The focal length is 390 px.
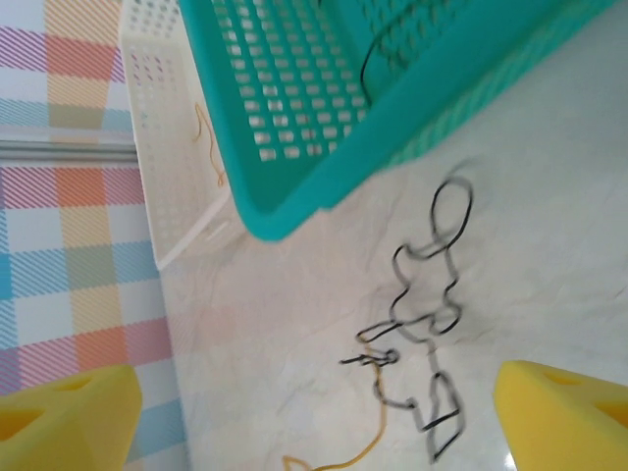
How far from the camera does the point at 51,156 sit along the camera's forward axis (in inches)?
31.00

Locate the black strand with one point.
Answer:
(436, 249)

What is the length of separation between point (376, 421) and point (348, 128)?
8.29 inches

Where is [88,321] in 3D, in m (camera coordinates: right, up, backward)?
(-0.437, -0.167, -0.758)

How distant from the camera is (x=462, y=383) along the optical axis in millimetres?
220

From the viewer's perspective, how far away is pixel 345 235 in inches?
11.55

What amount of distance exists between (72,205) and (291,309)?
0.654m

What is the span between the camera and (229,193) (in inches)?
10.26

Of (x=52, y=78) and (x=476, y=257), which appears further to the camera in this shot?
(x=52, y=78)

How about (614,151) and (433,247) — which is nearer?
(614,151)

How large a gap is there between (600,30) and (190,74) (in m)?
0.481

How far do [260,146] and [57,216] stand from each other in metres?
0.752

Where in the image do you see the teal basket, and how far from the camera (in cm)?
(294, 128), 21.5 cm

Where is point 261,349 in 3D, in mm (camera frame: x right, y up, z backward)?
(-54, -126, -431)

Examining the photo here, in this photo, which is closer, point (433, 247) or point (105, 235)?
point (433, 247)

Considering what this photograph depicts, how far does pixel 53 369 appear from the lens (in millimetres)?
707

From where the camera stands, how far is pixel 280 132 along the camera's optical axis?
0.211 m

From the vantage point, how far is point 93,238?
0.802 metres

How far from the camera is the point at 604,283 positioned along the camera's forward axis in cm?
15.9
